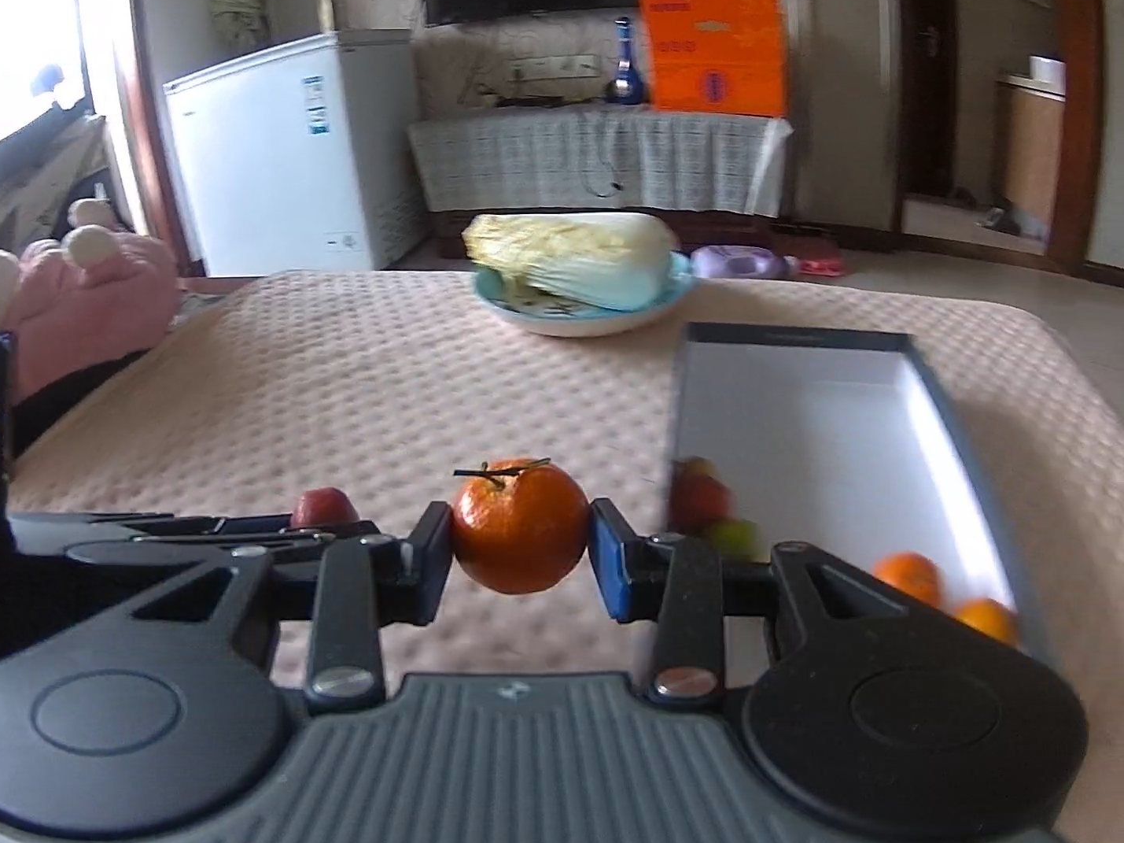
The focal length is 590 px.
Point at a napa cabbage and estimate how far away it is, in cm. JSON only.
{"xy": [571, 256], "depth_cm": 49.3}
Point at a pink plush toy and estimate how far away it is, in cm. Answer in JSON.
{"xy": [83, 280], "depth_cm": 47.3}
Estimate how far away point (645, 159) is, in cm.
168.8
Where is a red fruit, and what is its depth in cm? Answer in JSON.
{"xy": [324, 506], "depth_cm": 23.9}
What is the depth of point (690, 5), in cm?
137.9
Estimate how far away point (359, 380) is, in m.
0.465
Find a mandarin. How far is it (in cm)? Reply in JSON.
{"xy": [520, 526], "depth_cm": 12.0}
